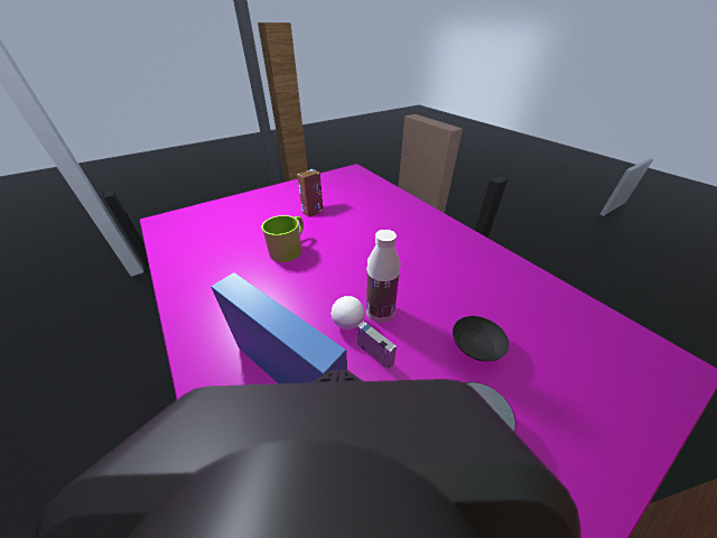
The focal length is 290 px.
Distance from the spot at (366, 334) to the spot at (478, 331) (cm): 19.9 cm
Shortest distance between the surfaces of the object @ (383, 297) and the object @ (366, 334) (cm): 4.3 cm
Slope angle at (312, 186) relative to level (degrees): 90°
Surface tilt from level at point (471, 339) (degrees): 0°
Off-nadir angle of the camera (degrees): 49°
